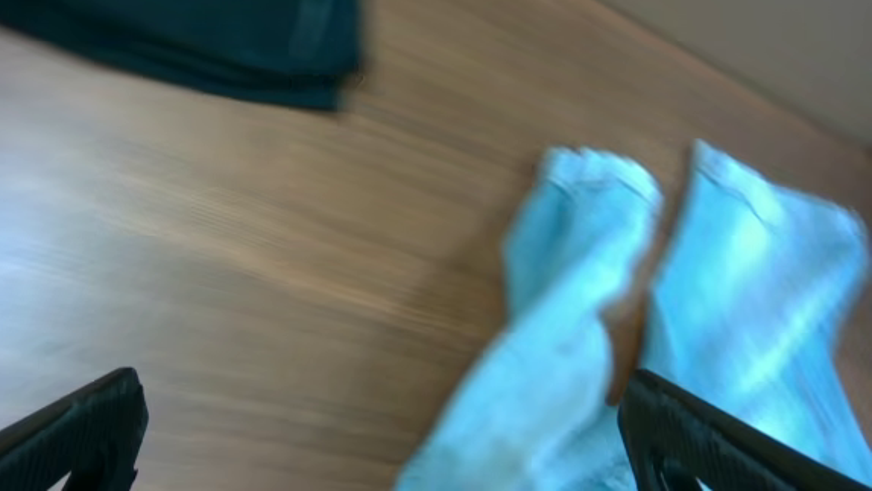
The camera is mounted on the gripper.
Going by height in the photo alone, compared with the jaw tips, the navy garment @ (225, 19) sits higher.
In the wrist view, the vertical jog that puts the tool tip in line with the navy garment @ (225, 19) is 1.9 in up.
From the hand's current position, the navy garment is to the left.
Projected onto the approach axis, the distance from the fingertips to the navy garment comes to 10.7 in.
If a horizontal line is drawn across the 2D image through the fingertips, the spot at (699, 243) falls above it.
